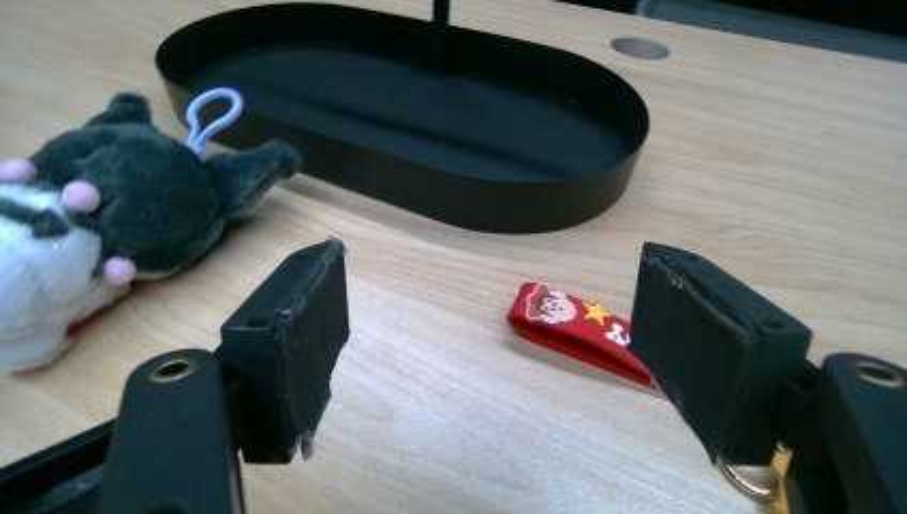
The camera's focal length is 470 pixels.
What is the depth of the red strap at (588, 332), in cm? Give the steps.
True size ≈ 2.1 cm
Opposite edges: (578, 359), (599, 305)
Size in pixels = √((599 − 578)² + (359 − 305)²) = 58 px
Distance from the camera = focal length × true size / size in pixels = 470 × 2.1 / 58 = 17.0 cm
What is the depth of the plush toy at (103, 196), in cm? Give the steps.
True size ≈ 6.3 cm
Opposite edges: (60, 135), (159, 277)
Size in pixels = √((159 − 60)² + (277 − 135)²) = 173 px
Distance from the camera = focal length × true size / size in pixels = 470 × 6.3 / 173 = 17.1 cm
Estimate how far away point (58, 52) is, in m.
0.333
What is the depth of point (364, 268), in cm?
19.7
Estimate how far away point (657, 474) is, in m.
0.141
